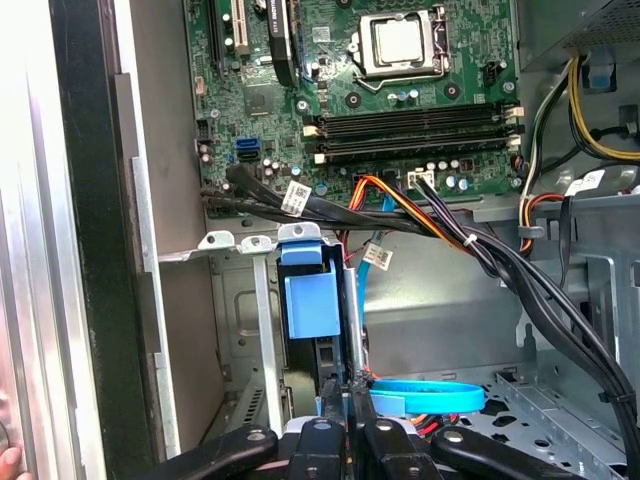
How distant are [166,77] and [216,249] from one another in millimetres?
147

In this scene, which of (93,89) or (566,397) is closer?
(93,89)

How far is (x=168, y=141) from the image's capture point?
0.796 ft

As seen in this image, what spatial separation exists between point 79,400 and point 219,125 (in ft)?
0.838

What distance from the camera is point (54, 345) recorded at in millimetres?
324

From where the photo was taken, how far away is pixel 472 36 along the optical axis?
0.298 metres

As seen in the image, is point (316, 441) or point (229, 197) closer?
point (316, 441)

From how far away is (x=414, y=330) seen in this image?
0.326 m

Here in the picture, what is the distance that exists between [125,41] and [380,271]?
0.236 metres

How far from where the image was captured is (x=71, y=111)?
14.4 cm

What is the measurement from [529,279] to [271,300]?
0.152 metres

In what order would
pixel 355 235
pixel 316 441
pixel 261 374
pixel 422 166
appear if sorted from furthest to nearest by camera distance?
pixel 261 374
pixel 422 166
pixel 355 235
pixel 316 441

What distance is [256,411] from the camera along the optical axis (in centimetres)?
26.7

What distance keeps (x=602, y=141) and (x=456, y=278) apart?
158mm

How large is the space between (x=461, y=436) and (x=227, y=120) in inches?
10.48

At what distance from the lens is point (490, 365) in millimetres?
328

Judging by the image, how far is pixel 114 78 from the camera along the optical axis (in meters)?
0.147

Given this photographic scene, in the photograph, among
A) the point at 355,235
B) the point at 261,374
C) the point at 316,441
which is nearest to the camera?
the point at 316,441

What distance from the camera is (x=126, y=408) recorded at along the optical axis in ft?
0.488

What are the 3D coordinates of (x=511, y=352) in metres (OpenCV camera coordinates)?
(0.159, 0.090, 0.327)

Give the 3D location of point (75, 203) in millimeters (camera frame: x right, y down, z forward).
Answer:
(-91, -15, 145)

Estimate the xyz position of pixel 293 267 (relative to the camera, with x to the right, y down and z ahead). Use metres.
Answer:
(-0.011, 0.010, 0.165)

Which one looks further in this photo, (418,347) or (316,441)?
(418,347)
